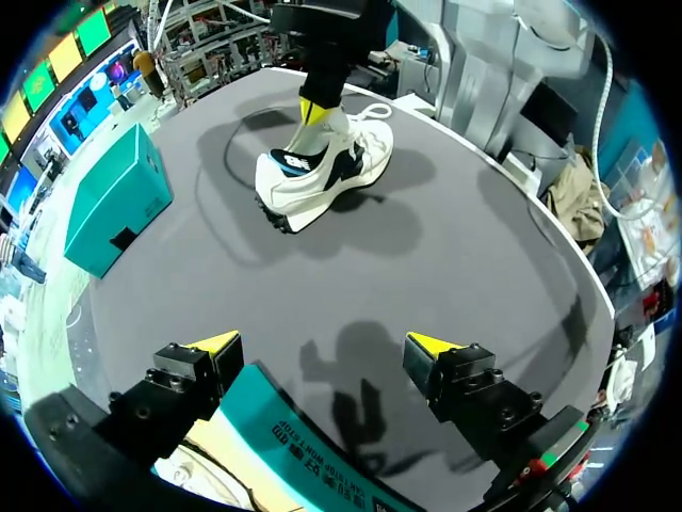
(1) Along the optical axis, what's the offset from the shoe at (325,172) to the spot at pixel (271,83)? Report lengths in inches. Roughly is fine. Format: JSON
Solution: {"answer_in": 14}
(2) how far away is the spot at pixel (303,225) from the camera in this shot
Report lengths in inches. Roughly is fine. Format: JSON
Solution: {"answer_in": 14}
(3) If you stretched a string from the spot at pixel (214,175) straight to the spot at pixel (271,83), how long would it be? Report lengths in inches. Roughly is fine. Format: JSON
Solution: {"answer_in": 21}
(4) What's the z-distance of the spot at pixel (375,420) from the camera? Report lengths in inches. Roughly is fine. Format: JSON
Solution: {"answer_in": 9}
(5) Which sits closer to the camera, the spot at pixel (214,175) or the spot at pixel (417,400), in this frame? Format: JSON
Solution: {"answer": "spot at pixel (417,400)"}
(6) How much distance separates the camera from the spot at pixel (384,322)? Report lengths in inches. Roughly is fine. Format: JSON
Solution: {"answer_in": 11}
